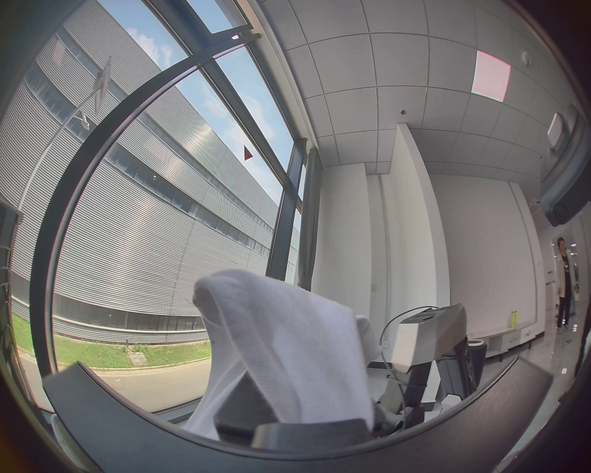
How far does the camera sit from point (357, 131)?
1.95m
For this image, determine the depth of point (410, 127).
1.65m
What is the depth value of point (327, 251)?
2.01m
Checking: how far is point (269, 153) from my camera right now?
1.41m
am i right that point (170, 256) is further from camera than point (239, 217)
Return a boolean.
false
